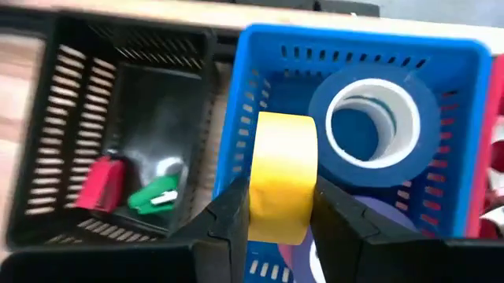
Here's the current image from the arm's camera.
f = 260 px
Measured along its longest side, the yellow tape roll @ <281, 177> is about 5.2 cm.
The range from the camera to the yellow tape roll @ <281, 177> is 9.2 cm.
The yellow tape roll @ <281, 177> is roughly 2.3 cm across.
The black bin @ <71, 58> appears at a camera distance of 16.7 cm.
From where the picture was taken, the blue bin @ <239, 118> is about 13.6 cm away.
